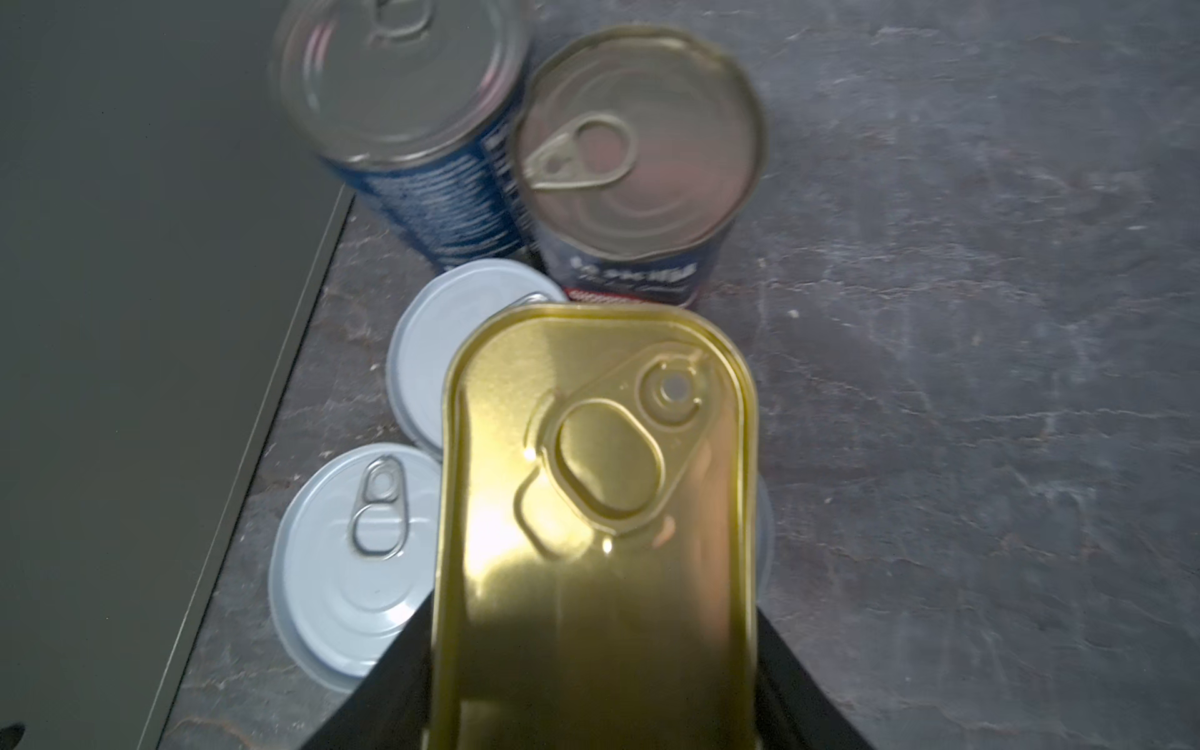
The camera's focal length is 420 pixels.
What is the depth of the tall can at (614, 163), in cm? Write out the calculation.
Real size: about 7.1 cm
Edge pixels: (516, 160), (762, 169)
Apparent size = sqrt((762 - 516)^2 + (169 - 160)^2) = 246 px
Depth = focal length * real size / apparent size = 420 * 7.1 / 246 = 12.1 cm
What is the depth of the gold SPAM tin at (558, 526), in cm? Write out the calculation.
Real size: about 5.4 cm
Edge pixels: (441, 526), (752, 527)
Apparent size = sqrt((752 - 441)^2 + (527 - 526)^2) = 311 px
Depth = focal length * real size / apparent size = 420 * 5.4 / 311 = 7.3 cm
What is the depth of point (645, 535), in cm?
7.2
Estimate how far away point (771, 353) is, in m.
0.211
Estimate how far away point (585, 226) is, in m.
0.120
